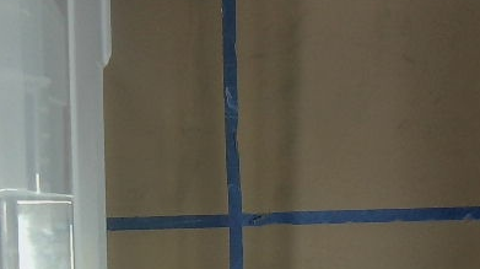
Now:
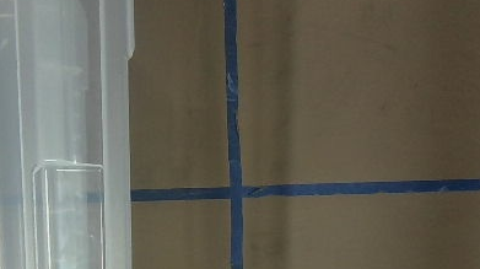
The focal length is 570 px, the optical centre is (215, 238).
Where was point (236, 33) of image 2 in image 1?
[235, 43]
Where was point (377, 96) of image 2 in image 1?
[394, 113]
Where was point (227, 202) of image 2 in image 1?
[225, 230]
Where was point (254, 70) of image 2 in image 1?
[256, 84]
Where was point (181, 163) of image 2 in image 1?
[173, 188]
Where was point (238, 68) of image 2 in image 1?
[238, 81]
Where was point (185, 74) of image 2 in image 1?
[179, 88]
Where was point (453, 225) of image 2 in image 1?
[479, 257]
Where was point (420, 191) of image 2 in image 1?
[442, 219]
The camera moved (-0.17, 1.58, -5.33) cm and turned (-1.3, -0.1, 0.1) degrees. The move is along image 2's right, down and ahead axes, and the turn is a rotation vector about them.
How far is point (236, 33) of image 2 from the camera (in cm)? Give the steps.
In image 1: (235, 43)
Lens distortion: small
With the camera's turn undone = (235, 43) rotated by (1.3, 0.1, -0.1) degrees = (236, 28)
Parallax in y = 28 - 33 = -5 px, too small to triangulate
Depth by eye ≈ 46.2 cm
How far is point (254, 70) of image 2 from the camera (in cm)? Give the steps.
In image 1: (256, 84)
Lens distortion: small
With the camera's turn undone = (256, 84) rotated by (1.3, 0.1, -0.1) degrees = (257, 70)
Parallax in x = 257 - 254 = 3 px, too small to triangulate
Depth by eye ≈ 46.7 cm
